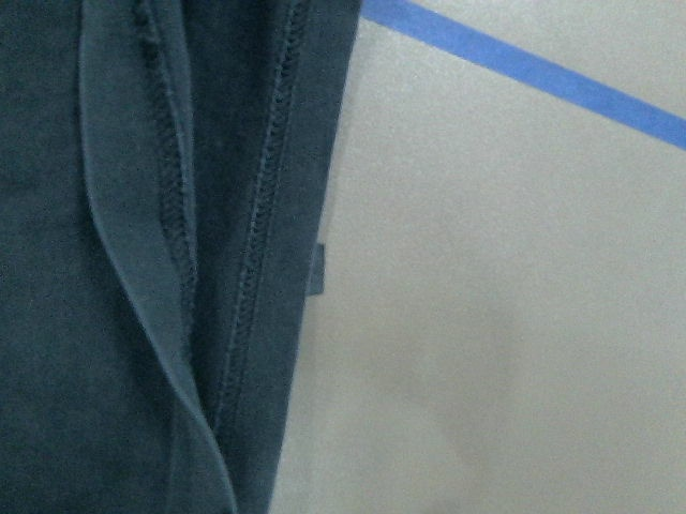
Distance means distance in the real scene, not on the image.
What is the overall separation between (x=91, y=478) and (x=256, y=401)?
0.049m

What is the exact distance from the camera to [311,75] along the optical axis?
0.144 metres

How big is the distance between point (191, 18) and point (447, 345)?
12.5 centimetres

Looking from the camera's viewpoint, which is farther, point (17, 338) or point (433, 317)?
point (433, 317)

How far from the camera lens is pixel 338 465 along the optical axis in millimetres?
160

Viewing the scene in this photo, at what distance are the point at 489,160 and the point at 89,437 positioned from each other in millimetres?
146

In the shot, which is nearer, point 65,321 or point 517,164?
point 65,321

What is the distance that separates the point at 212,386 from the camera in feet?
0.467

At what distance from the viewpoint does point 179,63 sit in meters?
0.134

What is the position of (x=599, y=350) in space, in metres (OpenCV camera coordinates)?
(0.091, 0.034, 0.177)

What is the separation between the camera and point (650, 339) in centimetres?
18.1

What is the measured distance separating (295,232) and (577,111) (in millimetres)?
105

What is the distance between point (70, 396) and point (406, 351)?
99 mm

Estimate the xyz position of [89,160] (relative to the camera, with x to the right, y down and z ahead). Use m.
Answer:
(-0.066, -0.025, 0.129)

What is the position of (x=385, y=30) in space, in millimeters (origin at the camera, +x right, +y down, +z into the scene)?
(13, -69, 152)

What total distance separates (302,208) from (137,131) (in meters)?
0.049

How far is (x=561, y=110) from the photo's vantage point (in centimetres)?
16.7

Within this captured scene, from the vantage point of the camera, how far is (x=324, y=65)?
0.145 m

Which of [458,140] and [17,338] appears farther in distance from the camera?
[458,140]

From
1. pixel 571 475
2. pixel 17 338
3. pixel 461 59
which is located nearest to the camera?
pixel 17 338

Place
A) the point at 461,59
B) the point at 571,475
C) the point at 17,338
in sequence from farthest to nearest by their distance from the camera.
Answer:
the point at 571,475
the point at 461,59
the point at 17,338

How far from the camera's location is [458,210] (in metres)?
0.162

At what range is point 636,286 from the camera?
0.584ft
